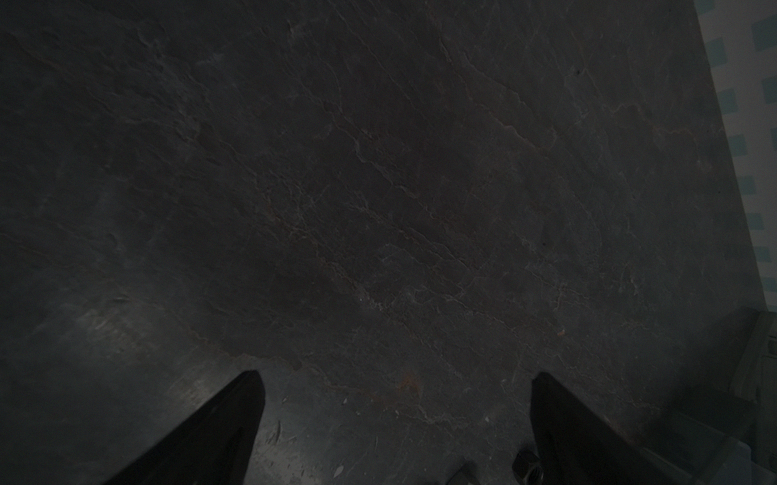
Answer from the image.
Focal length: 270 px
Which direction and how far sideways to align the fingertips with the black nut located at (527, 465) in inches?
Best guess: 4.0 in right.
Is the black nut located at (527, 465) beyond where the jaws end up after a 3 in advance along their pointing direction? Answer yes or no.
no
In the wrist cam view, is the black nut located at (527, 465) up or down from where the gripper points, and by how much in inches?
You need 5.7 in down.
